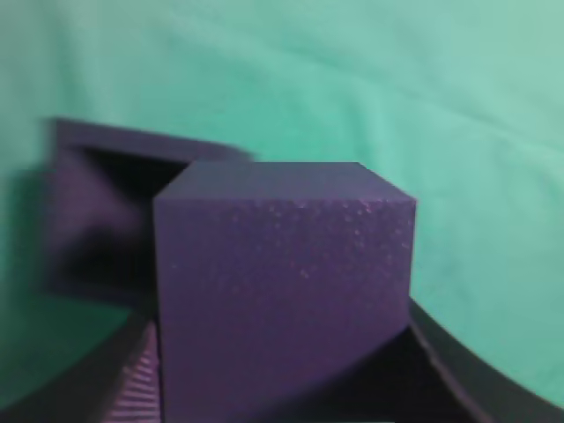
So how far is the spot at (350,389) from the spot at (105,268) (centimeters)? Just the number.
14.4
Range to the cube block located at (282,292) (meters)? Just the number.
0.089
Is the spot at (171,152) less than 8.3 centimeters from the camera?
no
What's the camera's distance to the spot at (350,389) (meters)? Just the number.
0.095
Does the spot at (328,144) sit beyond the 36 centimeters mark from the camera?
no
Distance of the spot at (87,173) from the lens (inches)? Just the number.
7.7
